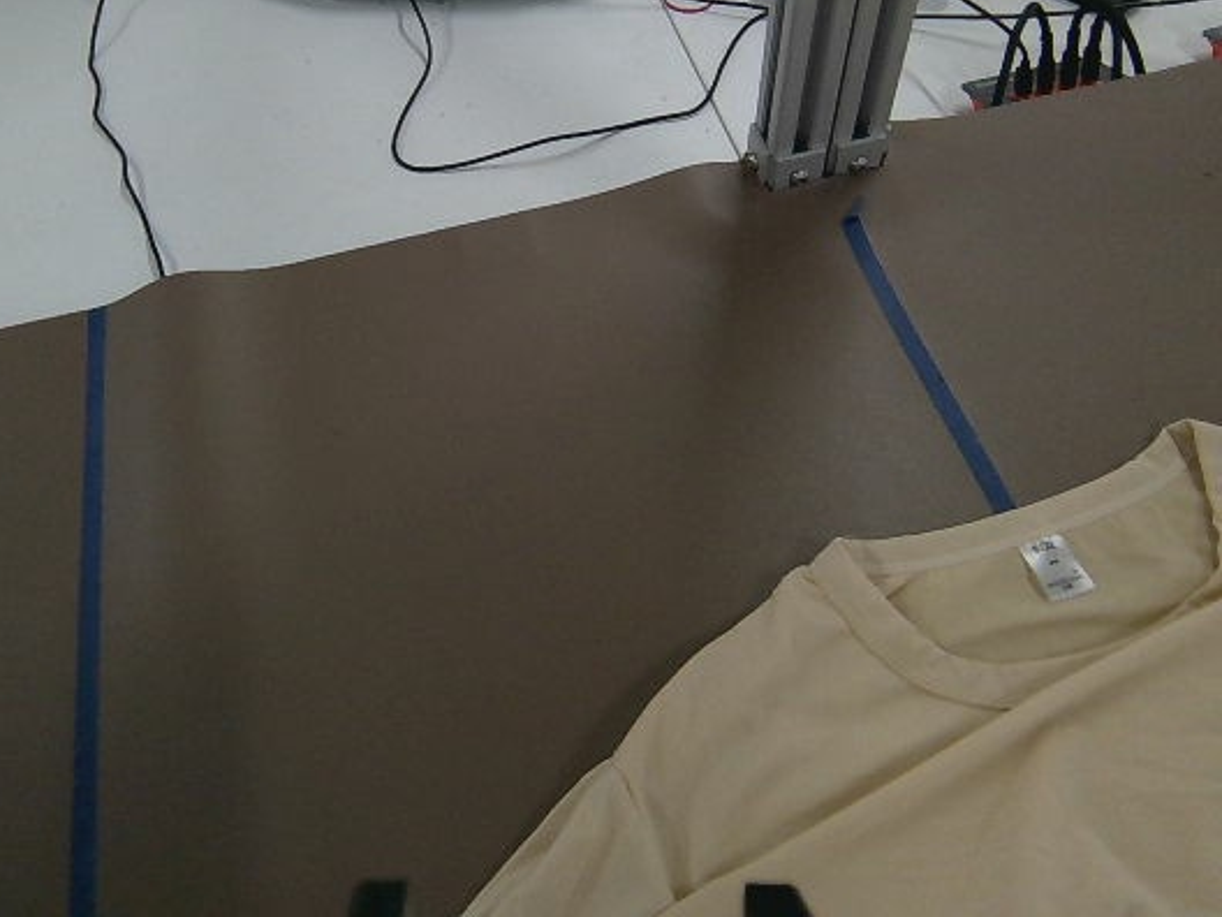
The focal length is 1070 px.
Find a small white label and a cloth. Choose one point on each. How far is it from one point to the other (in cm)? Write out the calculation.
Small white label: pixel (1049, 556), depth ~ 43.8 cm
Cloth: pixel (922, 737), depth ~ 40.3 cm
Offset in the image plane ~ 9.0 cm
Depth offset = 43.8 - 40.3 = 3.5 cm
Straight-line distance = sqrt(offset in the image plane**2 + depth offset**2) = sqrt(9.0**2 + 3.5**2) = 9.7 cm
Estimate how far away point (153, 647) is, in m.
0.46
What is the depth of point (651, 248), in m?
0.56
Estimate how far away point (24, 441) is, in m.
0.53
